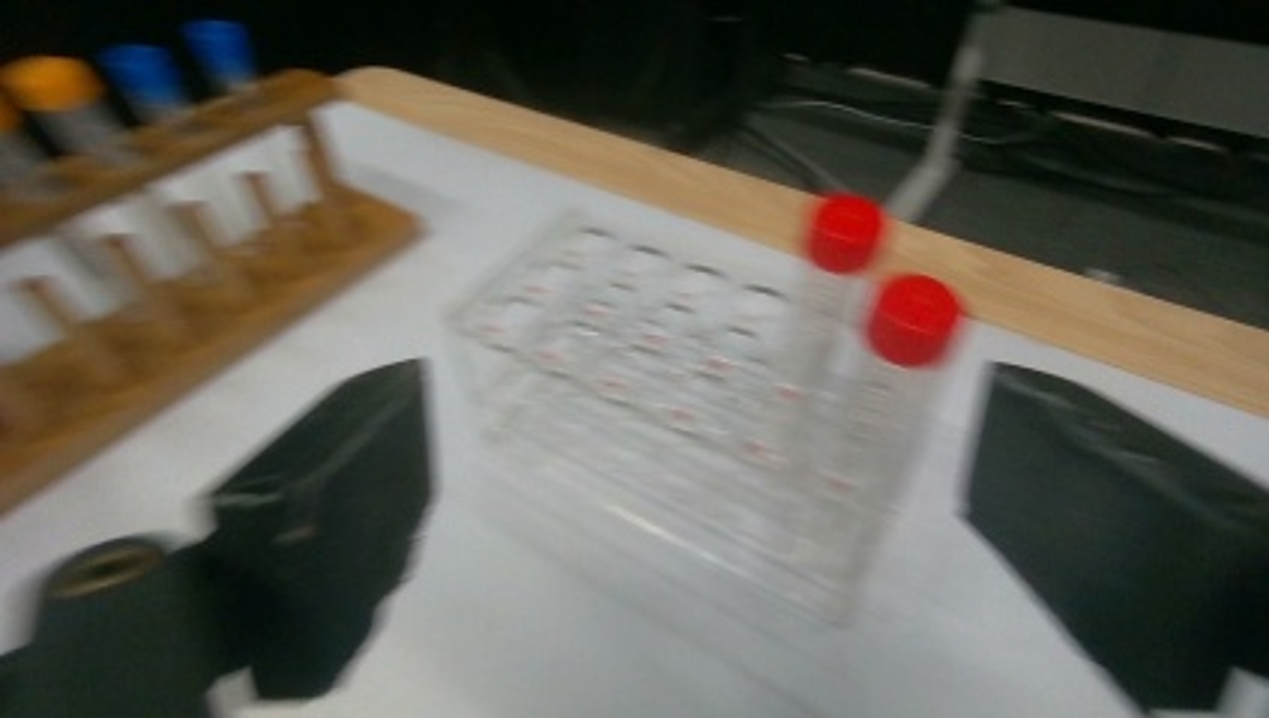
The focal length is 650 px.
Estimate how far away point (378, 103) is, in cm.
55.9
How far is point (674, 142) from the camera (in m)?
1.66
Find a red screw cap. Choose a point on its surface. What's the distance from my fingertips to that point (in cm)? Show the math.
Where the fingertips would meet: at (684, 395), depth ≈ 11.2 cm
Red screw cap: at (917, 312), depth ≈ 13.8 cm
Ahead = object depth − fingertip depth = 13.8 − 11.2 = 2.6 cm
Right of the fingertips ≈ 5.2 cm
Down from the fingertips ≈ -1.6 cm
Straight-line distance = √(ahead² + right² + down²) = √(2.6² + 5.2² + (-1.6)²) = 6.0 cm
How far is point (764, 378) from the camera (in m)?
0.20
